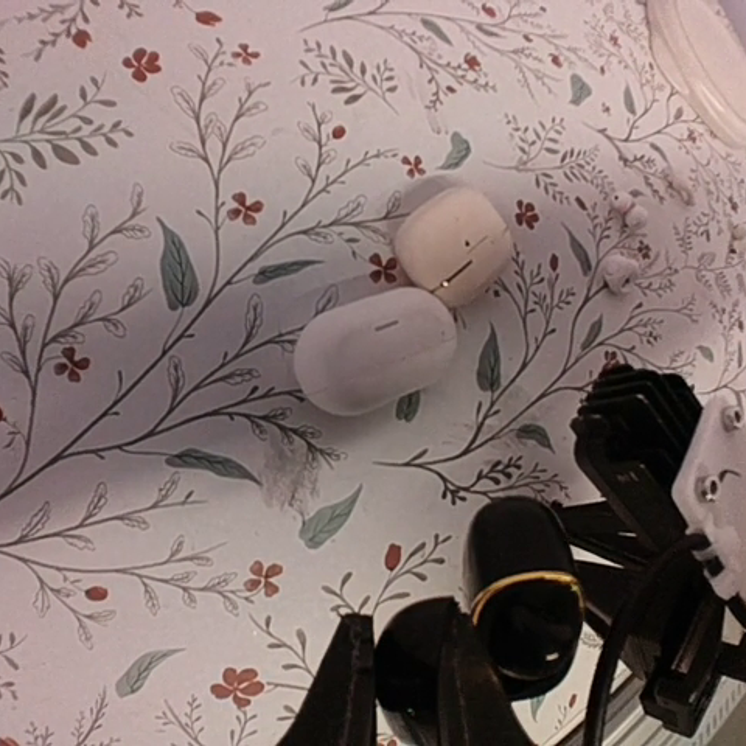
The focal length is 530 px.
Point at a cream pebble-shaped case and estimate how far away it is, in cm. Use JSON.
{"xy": [454, 247], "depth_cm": 20.9}
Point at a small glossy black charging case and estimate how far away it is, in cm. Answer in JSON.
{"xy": [521, 597], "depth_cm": 8.6}
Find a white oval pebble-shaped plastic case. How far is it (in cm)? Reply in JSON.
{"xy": [375, 352], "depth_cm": 18.7}
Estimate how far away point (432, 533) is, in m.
0.218
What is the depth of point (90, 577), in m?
0.151
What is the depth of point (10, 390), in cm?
14.5
